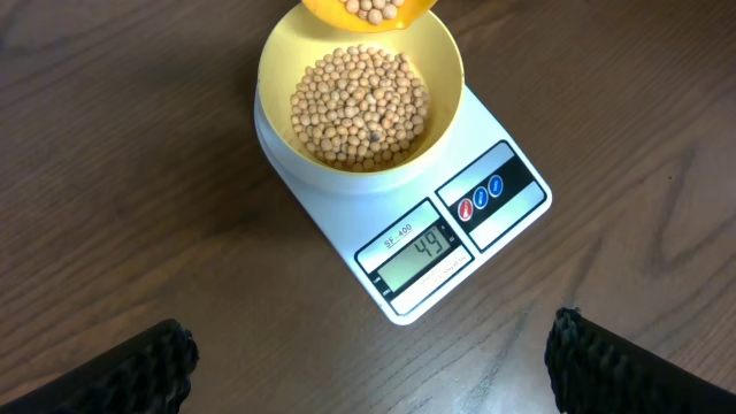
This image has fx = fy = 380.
Fingertips to the white scale near [435, 224]: how far?
A: 12 cm
B: 26 cm
C: 37 cm
D: 18 cm
D
Fingertips to the pale yellow bowl near [303, 39]: how far?
A: 38 cm
B: 21 cm
B
